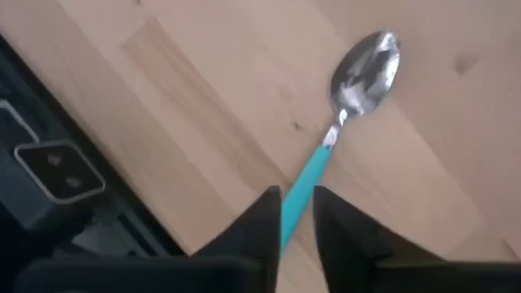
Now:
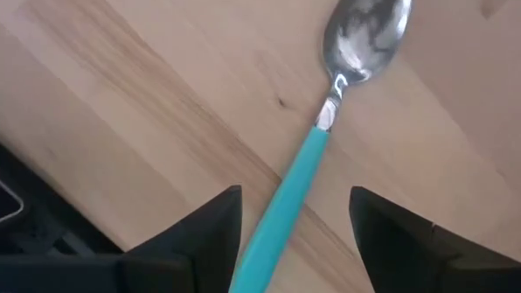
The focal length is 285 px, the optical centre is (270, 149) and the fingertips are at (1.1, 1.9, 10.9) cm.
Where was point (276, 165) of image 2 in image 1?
[288, 173]
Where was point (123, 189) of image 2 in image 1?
[173, 182]
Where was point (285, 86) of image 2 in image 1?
[300, 114]
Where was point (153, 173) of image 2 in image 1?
[197, 173]
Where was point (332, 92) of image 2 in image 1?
[336, 121]
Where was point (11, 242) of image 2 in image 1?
[91, 213]
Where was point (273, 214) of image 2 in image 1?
[284, 212]
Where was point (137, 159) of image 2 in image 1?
[187, 161]
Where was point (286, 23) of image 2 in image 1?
[303, 70]
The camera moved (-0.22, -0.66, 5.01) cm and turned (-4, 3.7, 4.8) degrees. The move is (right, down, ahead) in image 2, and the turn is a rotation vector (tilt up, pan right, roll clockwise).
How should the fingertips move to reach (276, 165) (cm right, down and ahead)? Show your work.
Same point in image 1: (288, 173)
Lens distortion: small
Without the rotation = (288, 173) rotated by (4, -3.7, -4.8) degrees = (271, 152)
Parallax in y = 152 − 165 = -13 px
Pixels from centre = 152 − 149 = 3 px
Depth = (focal length × move down − pixels from centre × move ahead) ÷ parallax = (285 × (-0.66) − 3 × 5.01) ÷ (-13) = (-188.1 − 15.03) ÷ (-13) = -203.13 ÷ (-13) = 15.6 cm
Right of the camera = (x − centre x) × depth ÷ focal length = (276 − 270) × 15.6 ÷ 285 = 0.3 cm
Down from the camera = (y − centre y) × depth ÷ focal length = (165 − 149) × 15.6 ÷ 285 = 0.9 cm
Offset = (right, down, depth) − fingertips = (0.3, 0.9, 15.6) − (1.1, 1.9, 10.9) = (-0.8, -1.0, 4.7) cm
Between the fingers? no
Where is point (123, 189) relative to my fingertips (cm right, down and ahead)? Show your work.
Same point in image 1: (173, 182)
Lens distortion: small
Without the rotation = (173, 182) rotated by (4, -3.7, -4.8) degrees = (155, 171)
Parallax in x = 155 − 123 = 32 px
Pixels from centre = 155 − 270 = -115 px
Depth = (focal length × move right − pixels from centre × move ahead) ÷ parallax = (285 × (-0.22) − (-115) × 5.01) ÷ 32 = (-62.7 − (-576.15)) ÷ 32 = 513.45 ÷ 32 = 16.0 cm
Right of the camera = (x − centre x) × depth ÷ focal length = (123 − 270) × 16.0 ÷ 285 = -8.3 cm
Down from the camera = (y − centre y) × depth ÷ focal length = (189 − 149) × 16.0 ÷ 285 = 2.2 cm
Offset = (right, down, depth) − fingertips = (-8.3, 2.2, 16.0) − (1.1, 1.9, 10.9) = (-9.4, 0.3, 5.1) cm
Between the fingers? no
